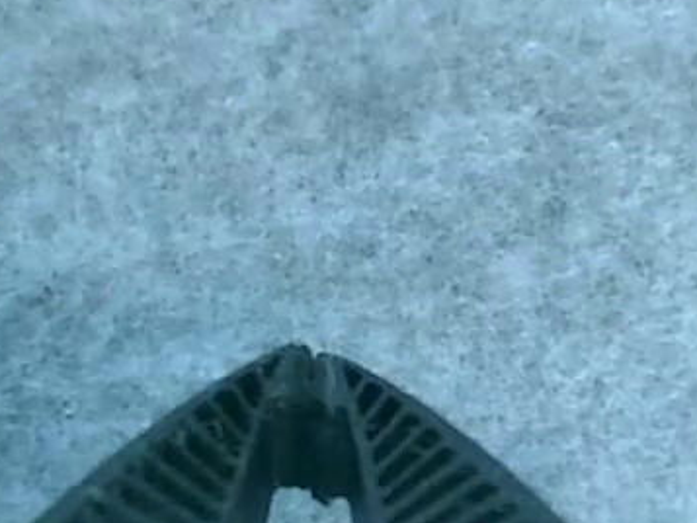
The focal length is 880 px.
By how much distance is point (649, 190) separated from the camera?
0.135m

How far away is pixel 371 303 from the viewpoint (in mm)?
137

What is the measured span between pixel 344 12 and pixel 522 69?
30mm

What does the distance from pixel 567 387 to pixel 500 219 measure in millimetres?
27

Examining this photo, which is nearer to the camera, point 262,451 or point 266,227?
point 262,451

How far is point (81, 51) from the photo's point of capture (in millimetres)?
143

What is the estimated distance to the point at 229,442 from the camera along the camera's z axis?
0.107 meters

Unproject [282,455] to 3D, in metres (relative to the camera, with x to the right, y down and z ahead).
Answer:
(-0.008, 0.024, 0.113)

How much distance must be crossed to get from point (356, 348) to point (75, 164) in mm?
53

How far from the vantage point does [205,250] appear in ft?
0.455

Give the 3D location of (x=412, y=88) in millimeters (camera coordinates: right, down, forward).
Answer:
(10, -28, 139)

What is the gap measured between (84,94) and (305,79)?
3.6 centimetres

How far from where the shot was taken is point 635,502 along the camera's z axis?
0.132 m

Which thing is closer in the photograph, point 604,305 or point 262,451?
point 262,451

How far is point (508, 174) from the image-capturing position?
0.450 ft

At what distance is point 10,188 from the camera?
141 millimetres

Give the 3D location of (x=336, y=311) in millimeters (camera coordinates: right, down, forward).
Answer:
(-2, 8, 137)

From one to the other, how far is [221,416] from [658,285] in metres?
0.069

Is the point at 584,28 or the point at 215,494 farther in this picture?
the point at 584,28

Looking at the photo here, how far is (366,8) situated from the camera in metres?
0.140
